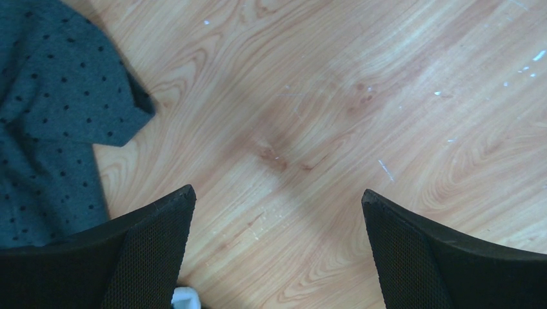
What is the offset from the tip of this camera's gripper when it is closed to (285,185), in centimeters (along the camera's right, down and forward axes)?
(0.7, 0.6, 9.6)

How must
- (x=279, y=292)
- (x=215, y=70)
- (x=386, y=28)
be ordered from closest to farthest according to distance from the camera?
1. (x=386, y=28)
2. (x=215, y=70)
3. (x=279, y=292)

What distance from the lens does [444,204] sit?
23.6cm

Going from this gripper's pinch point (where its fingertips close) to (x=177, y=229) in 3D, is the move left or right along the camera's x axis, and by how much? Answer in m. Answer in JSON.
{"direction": "left", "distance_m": 0.045}

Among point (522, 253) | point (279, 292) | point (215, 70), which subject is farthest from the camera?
point (279, 292)

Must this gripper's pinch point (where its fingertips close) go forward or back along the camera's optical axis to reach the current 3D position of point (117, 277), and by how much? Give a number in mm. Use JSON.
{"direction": "back", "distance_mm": 69}

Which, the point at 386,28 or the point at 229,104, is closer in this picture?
the point at 386,28

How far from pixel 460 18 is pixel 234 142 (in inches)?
7.56

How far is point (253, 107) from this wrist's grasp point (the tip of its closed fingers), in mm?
100

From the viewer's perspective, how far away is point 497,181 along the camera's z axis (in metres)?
0.23

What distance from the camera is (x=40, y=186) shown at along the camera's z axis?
25.2 centimetres

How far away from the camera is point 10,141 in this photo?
0.726ft

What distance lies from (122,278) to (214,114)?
6.54 inches

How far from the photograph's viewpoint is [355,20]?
0.661 ft

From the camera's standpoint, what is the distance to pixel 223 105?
0.751 feet

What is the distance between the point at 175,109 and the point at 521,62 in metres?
0.27

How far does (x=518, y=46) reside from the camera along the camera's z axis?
0.20 m

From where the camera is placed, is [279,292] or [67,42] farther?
[279,292]

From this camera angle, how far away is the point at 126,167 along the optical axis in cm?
25.4

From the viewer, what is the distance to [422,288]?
0.09 m

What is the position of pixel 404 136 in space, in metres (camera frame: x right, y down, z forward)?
(0.101, -0.017, 0.222)

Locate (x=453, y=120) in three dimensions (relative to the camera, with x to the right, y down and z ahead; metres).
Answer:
(0.136, -0.029, 0.215)

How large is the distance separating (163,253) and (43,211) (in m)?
0.22

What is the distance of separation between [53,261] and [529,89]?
28.4 centimetres

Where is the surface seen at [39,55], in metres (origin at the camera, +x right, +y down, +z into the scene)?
(-0.178, -0.076, 0.205)

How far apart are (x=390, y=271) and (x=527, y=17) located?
207 millimetres
